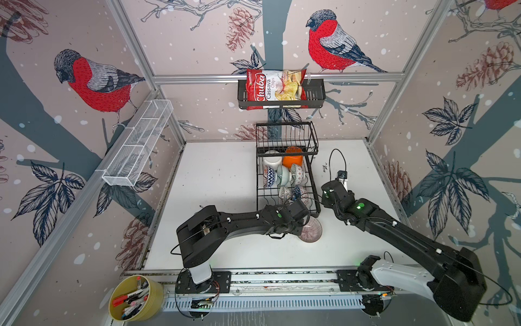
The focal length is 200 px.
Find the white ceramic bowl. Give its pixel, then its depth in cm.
(273, 159), 104.2 cm
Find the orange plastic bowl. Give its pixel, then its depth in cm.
(287, 161), 105.3 cm
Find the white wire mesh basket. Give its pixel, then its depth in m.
(126, 166), 0.717 m
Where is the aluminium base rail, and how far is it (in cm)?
(291, 289), 73.5 cm
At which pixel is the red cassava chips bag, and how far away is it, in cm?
(261, 85), 89.4 cm
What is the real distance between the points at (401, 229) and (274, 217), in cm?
33.1
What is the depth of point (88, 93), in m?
0.637
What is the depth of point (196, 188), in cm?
103.5
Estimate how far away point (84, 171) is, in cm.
64.0
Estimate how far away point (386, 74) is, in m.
0.943
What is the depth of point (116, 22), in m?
0.749
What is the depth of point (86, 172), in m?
0.637
